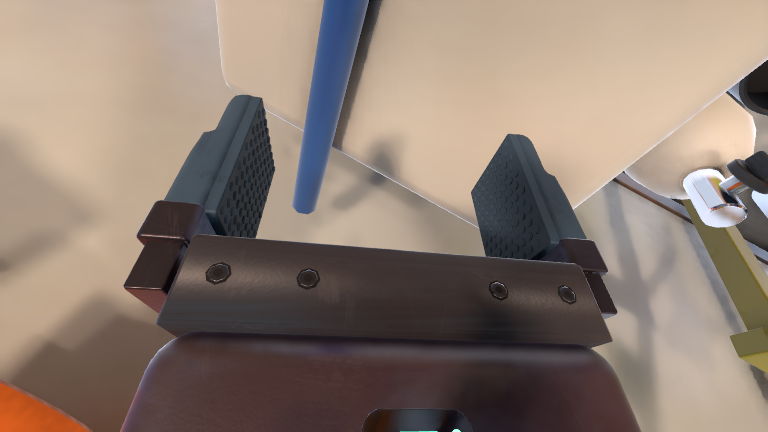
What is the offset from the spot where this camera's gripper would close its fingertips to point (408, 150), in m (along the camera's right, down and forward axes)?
(0.018, -0.021, 0.091)

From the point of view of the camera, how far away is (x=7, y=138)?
0.937 feet

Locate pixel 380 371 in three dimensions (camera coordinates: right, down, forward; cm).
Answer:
(-0.1, 2.8, 5.4)

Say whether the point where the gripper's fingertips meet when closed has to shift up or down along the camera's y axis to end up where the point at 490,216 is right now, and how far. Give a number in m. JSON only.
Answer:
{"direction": "down", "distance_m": 0.028}

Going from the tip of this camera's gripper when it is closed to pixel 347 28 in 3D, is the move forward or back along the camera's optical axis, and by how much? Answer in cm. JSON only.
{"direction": "forward", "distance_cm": 3.1}

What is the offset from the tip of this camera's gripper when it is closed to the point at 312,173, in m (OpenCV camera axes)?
(-0.059, -0.007, 0.114)

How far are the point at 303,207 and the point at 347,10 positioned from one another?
167 mm

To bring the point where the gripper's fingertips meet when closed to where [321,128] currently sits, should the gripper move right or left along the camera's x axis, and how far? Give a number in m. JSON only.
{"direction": "left", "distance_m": 0.044}

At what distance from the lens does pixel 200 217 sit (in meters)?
0.074

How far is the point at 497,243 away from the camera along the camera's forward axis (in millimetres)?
120

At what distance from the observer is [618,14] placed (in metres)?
0.132

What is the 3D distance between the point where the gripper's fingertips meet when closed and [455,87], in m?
0.082

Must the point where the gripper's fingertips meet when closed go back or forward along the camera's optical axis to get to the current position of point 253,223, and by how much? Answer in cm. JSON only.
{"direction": "back", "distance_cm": 2.0}

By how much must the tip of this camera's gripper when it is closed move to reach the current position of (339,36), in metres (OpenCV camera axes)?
(-0.024, -0.071, 0.034)

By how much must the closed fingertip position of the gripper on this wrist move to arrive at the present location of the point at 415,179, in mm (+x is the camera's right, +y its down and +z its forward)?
(25, -1, 106)

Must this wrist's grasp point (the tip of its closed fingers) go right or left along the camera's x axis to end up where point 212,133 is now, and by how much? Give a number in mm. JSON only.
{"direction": "left", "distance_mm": 53}

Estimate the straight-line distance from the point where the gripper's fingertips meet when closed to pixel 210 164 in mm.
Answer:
68

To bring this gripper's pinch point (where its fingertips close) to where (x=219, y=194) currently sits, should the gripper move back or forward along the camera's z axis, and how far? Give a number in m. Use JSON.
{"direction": "back", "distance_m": 0.049}

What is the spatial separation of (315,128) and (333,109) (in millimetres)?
20
